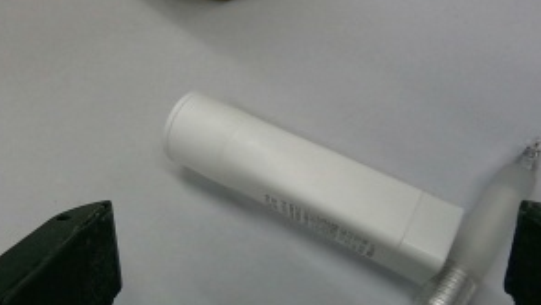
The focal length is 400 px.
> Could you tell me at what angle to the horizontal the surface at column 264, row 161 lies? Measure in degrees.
16 degrees
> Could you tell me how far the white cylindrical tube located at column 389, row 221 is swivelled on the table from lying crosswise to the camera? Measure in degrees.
29 degrees
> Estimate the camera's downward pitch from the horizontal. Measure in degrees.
58 degrees
